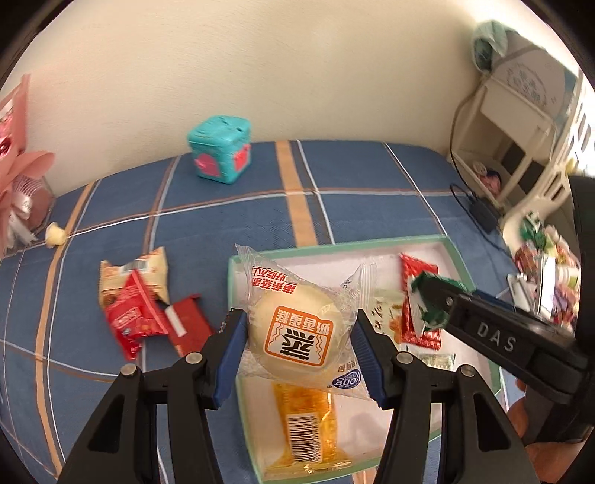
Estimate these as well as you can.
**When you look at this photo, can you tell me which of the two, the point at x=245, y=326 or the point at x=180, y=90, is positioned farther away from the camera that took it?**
The more distant is the point at x=180, y=90.

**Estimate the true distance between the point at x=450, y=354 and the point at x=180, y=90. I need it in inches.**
Around 22.4 inches.

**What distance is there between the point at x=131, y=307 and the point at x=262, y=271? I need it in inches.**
Around 6.1 inches, point to point.

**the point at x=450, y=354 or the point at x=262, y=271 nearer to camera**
The point at x=262, y=271 is closer to the camera.

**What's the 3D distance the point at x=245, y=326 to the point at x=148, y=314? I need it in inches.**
They're about 5.5 inches apart.

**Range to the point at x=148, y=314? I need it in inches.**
The depth is 7.2 inches.

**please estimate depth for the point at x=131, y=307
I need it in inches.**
It's roughly 6.9 inches from the lens.

